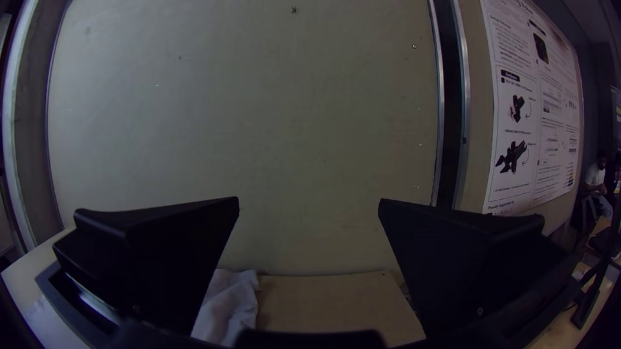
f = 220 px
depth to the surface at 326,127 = 19.3 inches
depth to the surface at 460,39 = 17.9 inches
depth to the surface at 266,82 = 18.7 inches
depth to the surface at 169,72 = 18.2 inches
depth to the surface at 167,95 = 18.4 inches
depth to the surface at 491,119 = 19.2 inches
